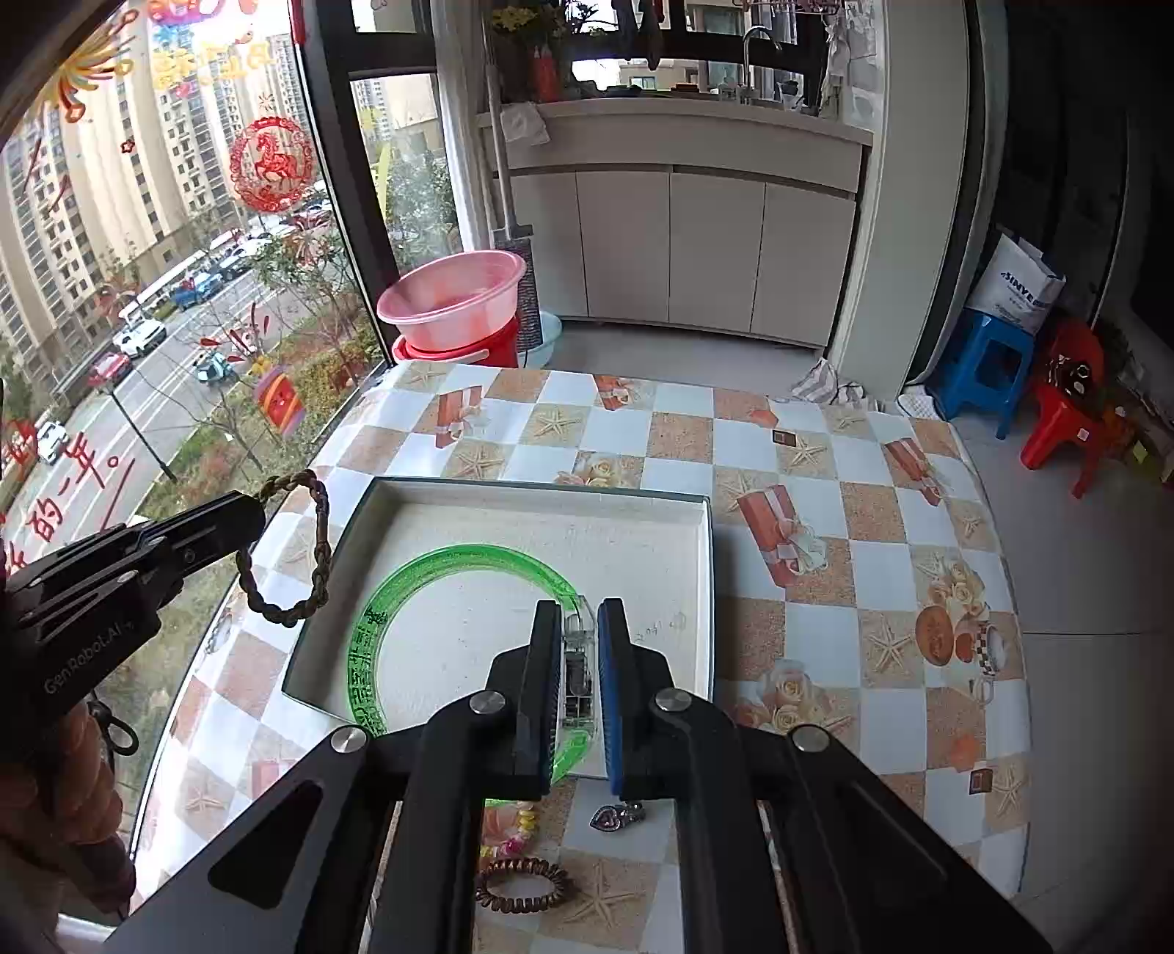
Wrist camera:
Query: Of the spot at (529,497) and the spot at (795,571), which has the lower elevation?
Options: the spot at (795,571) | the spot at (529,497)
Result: the spot at (795,571)
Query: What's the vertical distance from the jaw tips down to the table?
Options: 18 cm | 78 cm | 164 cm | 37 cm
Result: 18 cm
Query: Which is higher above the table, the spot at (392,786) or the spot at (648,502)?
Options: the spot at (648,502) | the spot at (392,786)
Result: the spot at (392,786)
